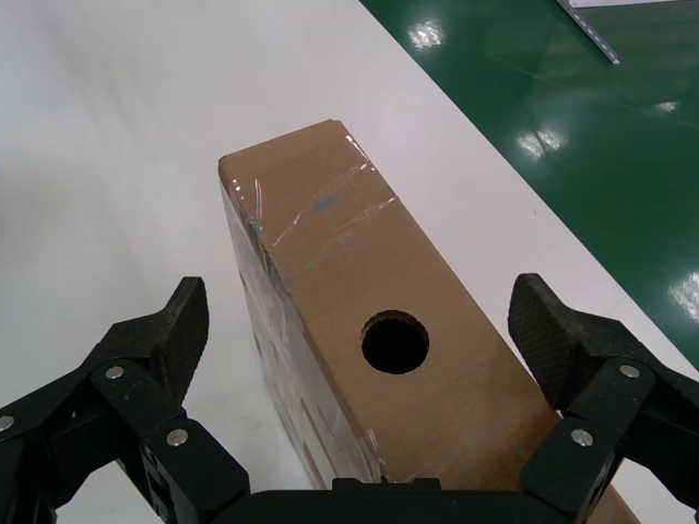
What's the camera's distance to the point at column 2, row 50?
Estimated at 551 millimetres.
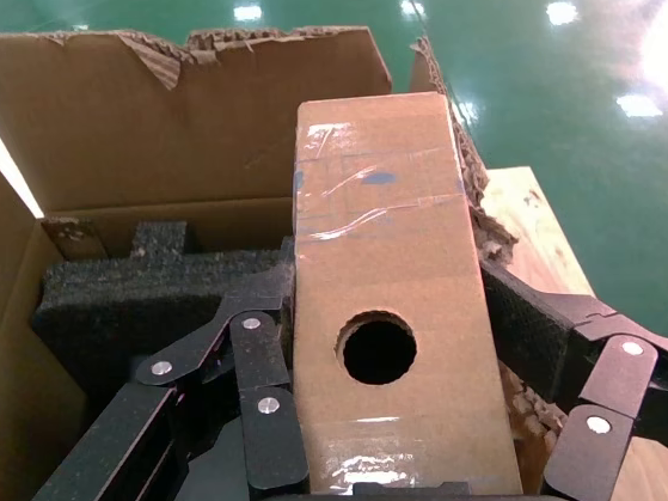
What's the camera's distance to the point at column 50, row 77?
Estimated at 333 millimetres.
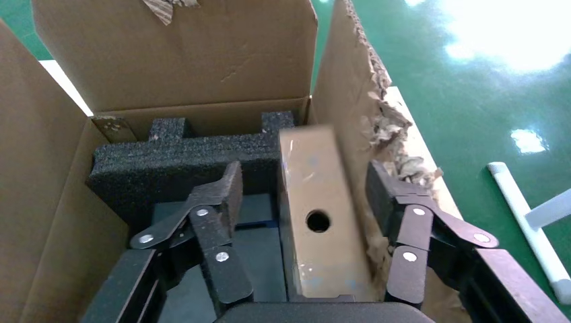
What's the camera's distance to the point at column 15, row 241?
Estimated at 235 millimetres.
